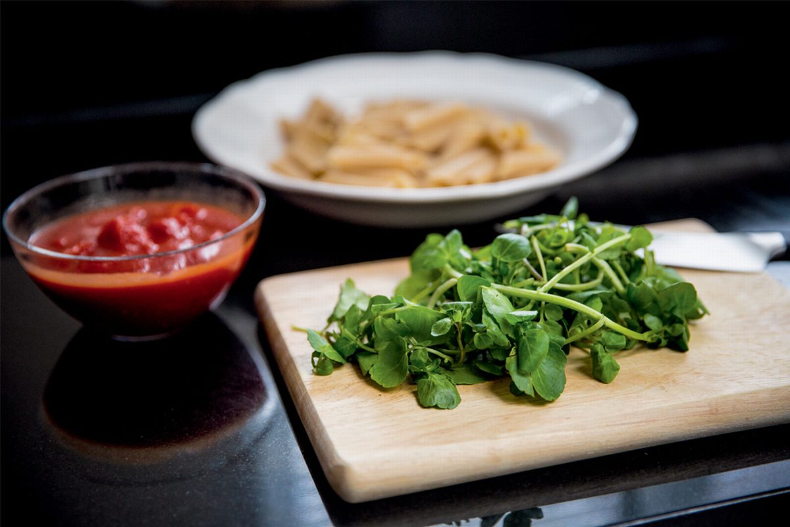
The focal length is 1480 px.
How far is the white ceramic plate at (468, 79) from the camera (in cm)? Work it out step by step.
Edges: (191, 134), (636, 134)
True size: about 25.2 cm
Size in pixels = 636 - 191 = 445 px
Distance = focal length * true size / size in pixels = 1480 * 25.2 / 445 = 83.8 cm
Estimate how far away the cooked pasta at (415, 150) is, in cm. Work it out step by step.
Edges: (283, 150), (559, 155)
True size: about 14.9 cm
Size in pixels = sqrt((559 - 283)^2 + (155 - 150)^2) = 276 px
Distance = focal length * true size / size in pixels = 1480 * 14.9 / 276 = 79.9 cm
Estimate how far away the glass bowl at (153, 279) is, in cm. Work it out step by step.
Edges: (3, 226), (261, 226)
True size: about 11.7 cm
Size in pixels = 261 - 3 = 258 px
Distance = focal length * true size / size in pixels = 1480 * 11.7 / 258 = 67.1 cm
